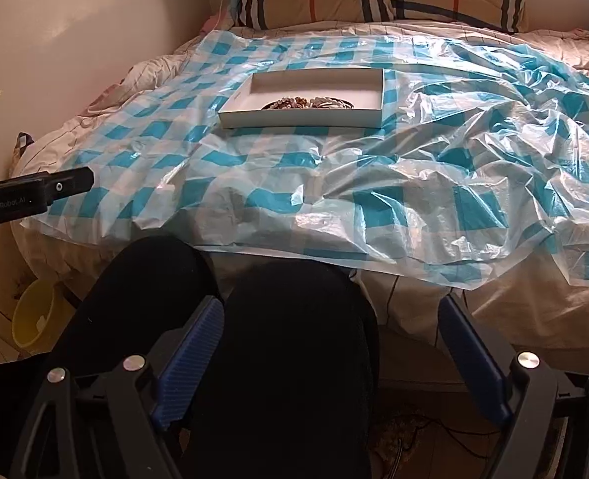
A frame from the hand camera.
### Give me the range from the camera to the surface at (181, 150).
510 millimetres

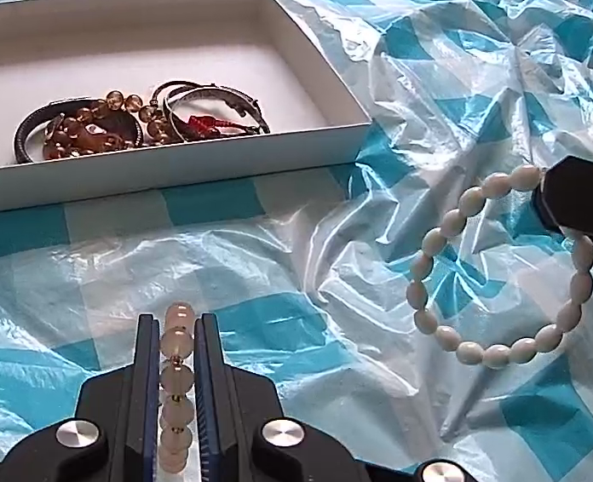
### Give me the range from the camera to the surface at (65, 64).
345 millimetres

